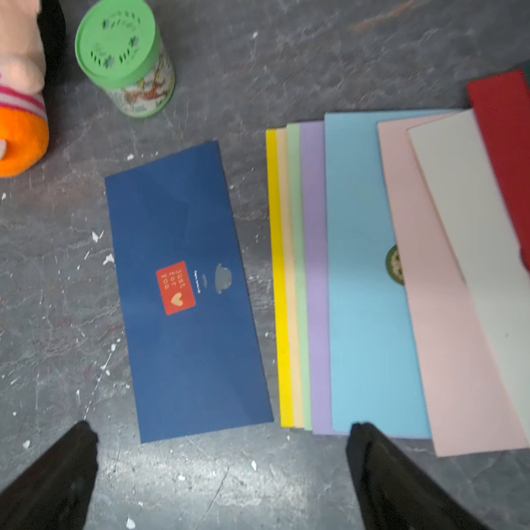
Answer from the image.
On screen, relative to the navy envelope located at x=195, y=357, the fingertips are lower.
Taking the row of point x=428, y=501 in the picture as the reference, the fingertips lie above it.
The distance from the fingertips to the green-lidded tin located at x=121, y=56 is 25.4 centimeters.
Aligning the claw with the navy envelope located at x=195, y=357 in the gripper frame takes 3.0 centimeters left and 8.4 centimeters down.
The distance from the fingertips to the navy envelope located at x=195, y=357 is 15.2 centimeters.
